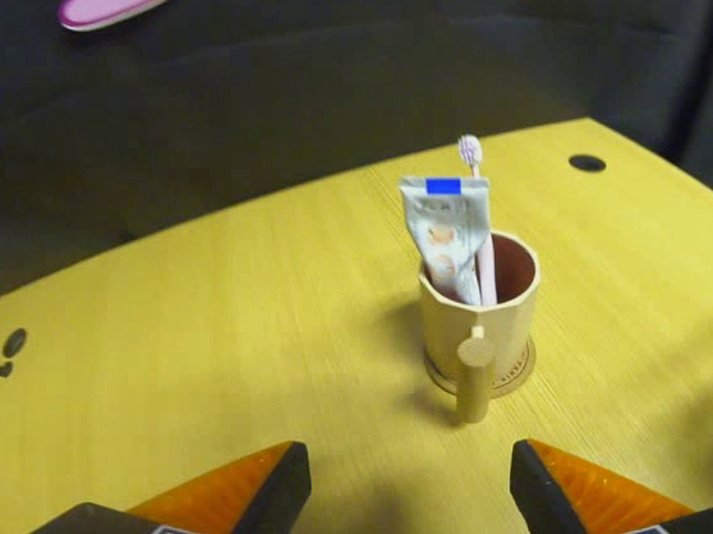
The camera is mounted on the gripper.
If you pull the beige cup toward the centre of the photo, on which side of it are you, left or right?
Left.
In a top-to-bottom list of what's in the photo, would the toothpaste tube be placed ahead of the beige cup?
Yes.
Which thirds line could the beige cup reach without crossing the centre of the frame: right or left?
Right.
